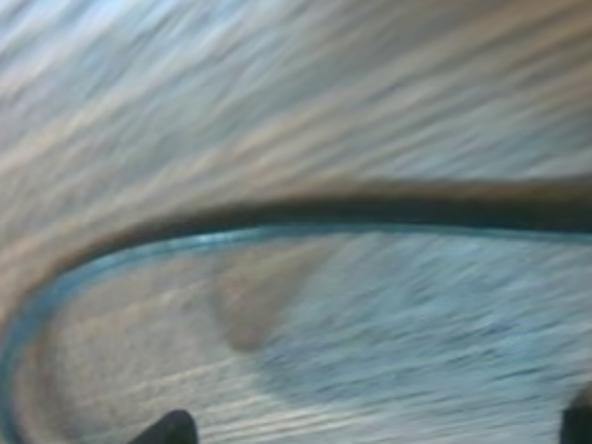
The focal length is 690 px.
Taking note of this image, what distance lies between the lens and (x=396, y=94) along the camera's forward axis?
66mm

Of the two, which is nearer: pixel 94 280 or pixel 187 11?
pixel 187 11

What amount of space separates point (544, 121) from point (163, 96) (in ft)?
0.129

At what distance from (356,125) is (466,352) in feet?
0.118

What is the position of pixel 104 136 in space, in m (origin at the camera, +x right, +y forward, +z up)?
(-0.021, 0.081, 0.010)

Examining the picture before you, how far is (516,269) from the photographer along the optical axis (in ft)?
0.247

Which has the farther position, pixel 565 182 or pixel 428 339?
pixel 428 339

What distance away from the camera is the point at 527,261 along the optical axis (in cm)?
7.4

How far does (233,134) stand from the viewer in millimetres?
75

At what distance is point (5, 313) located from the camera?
0.113 m

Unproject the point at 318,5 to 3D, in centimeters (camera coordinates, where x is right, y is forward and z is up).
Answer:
(0.2, 6.2, 2.0)

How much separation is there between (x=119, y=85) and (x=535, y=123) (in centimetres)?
4.4

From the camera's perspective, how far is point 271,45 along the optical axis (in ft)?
0.218

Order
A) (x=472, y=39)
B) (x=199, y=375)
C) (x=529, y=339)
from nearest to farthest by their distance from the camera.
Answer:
(x=472, y=39)
(x=529, y=339)
(x=199, y=375)

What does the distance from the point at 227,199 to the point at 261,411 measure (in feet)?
0.142

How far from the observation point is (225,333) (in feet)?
0.327

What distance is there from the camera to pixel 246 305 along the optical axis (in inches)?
3.71

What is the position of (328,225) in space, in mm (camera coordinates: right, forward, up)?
(4, 80, 0)

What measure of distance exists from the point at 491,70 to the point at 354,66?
1.3cm

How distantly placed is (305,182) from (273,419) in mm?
50

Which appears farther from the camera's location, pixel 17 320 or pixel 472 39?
pixel 17 320

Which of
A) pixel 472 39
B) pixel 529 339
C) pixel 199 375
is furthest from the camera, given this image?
pixel 199 375

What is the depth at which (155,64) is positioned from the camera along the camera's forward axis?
0.072 metres
